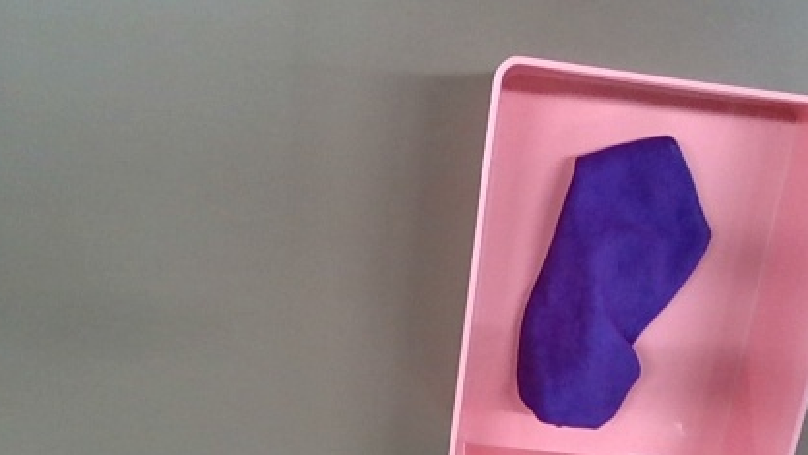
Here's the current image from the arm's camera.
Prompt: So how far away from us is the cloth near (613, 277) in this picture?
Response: 0.556 m

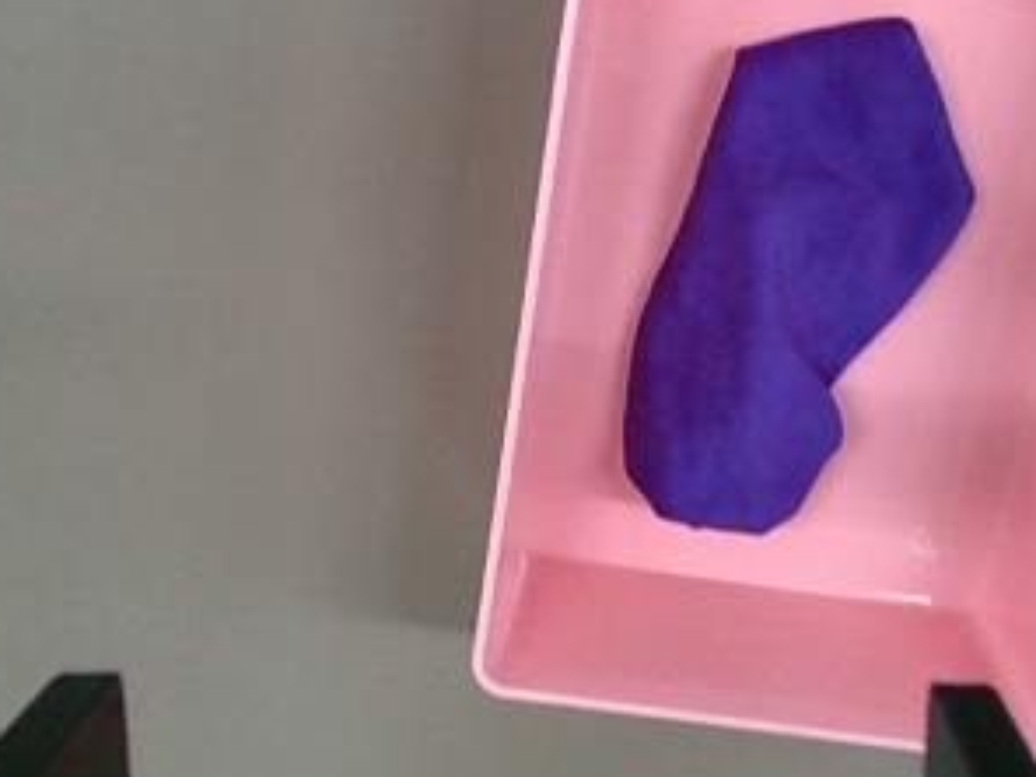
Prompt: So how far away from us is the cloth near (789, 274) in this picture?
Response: 0.566 m

